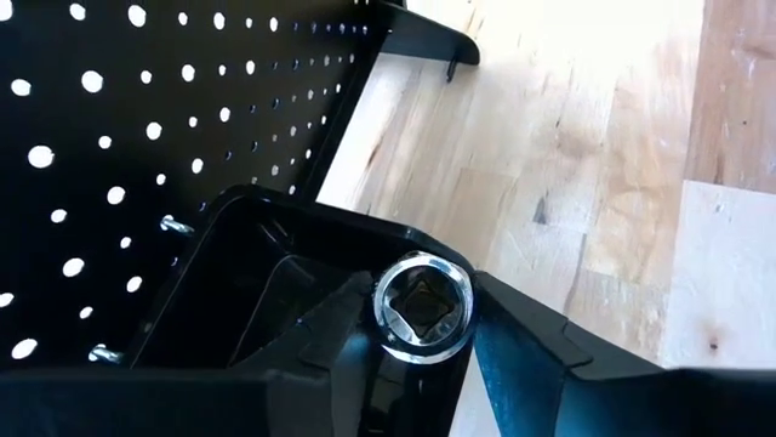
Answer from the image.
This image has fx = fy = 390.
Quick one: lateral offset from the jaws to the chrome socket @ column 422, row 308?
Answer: Left by 0.2 centimeters.
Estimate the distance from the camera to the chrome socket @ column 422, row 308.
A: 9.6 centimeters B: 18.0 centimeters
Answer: A
